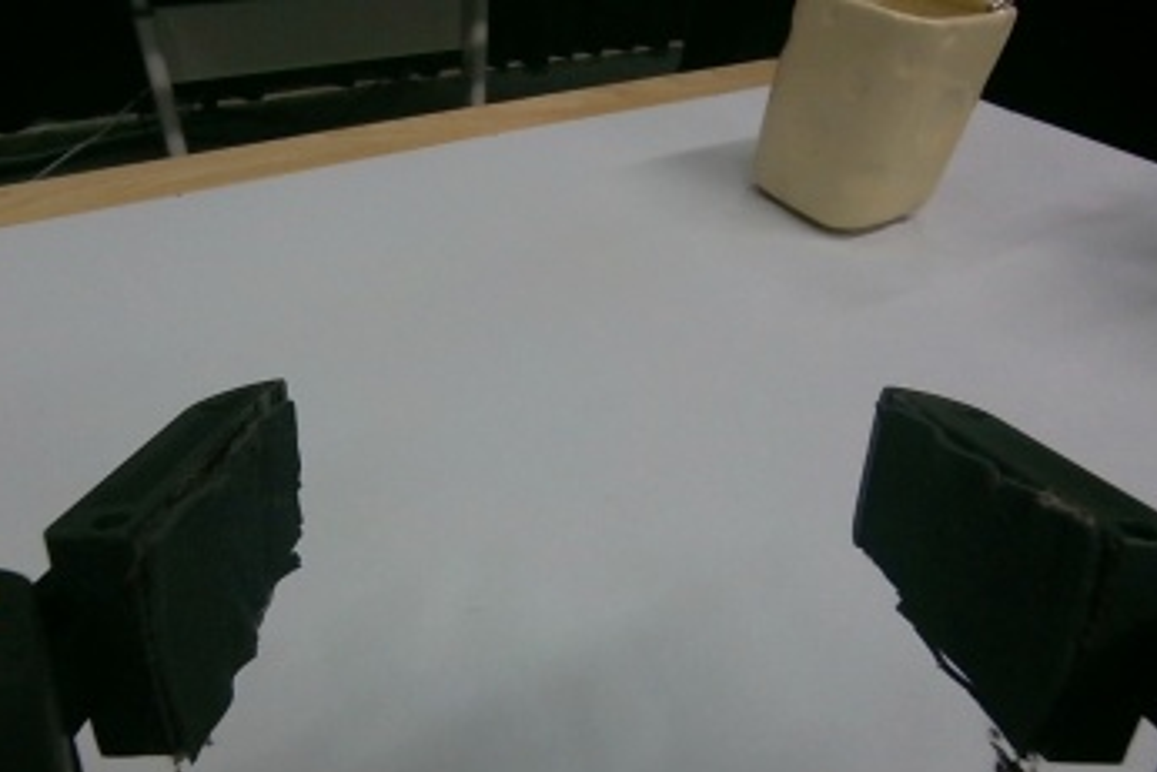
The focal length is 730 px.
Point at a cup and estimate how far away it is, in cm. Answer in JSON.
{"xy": [884, 105], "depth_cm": 34.7}
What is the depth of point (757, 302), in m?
0.345
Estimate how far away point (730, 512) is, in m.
0.247
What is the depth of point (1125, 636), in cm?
6.5
